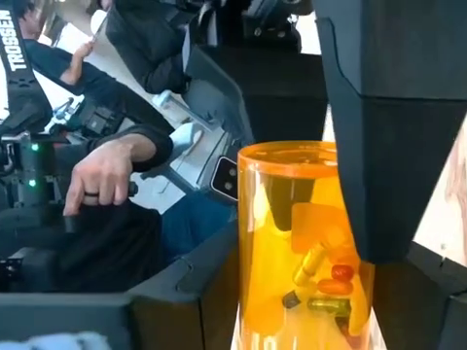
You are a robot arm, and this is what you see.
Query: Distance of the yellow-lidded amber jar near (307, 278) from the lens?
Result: Roughly 7.7 centimetres
